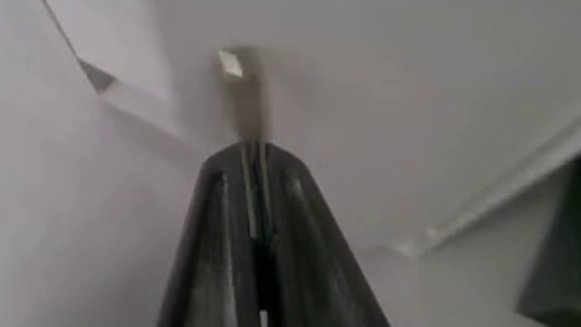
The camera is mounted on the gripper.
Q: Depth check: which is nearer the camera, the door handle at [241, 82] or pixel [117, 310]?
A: The door handle at [241, 82]
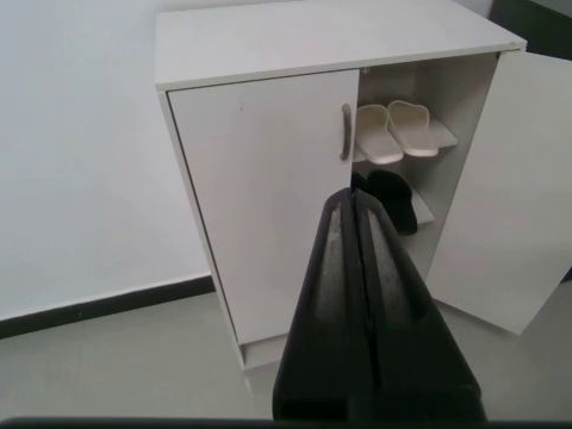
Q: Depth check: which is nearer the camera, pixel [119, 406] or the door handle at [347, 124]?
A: The door handle at [347, 124]
